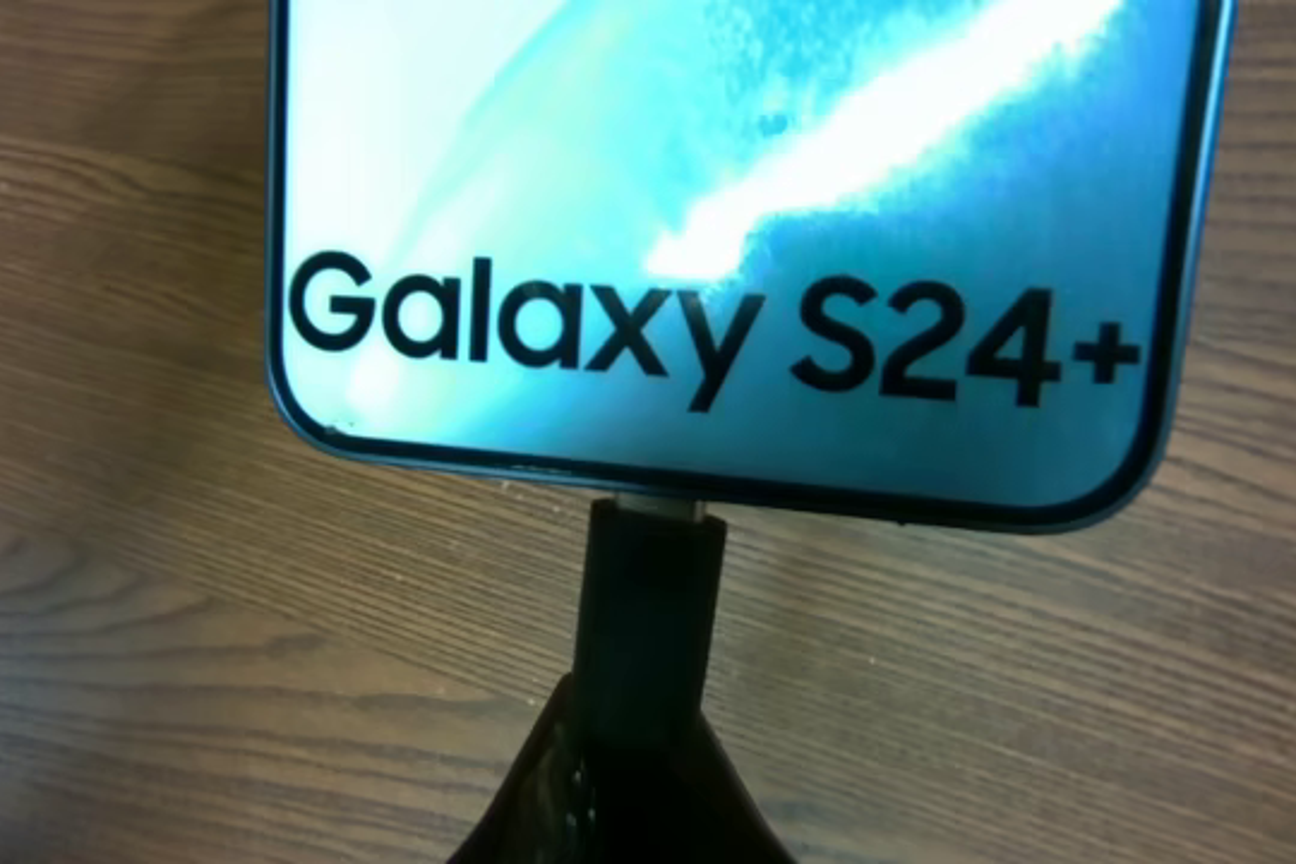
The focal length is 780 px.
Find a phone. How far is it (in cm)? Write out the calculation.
Position in the image: (726, 250)
Opposite edges: (270, 265), (1194, 265)
Span in the image = 1194 − 270 = 924 px
Physical span ≈ 7.4 cm
Depth = focal length × physical span / span in the image = 780 × 7.4 / 924 = 6.2 cm
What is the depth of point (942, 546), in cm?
23.8
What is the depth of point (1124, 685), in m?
0.22
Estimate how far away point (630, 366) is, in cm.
6.4
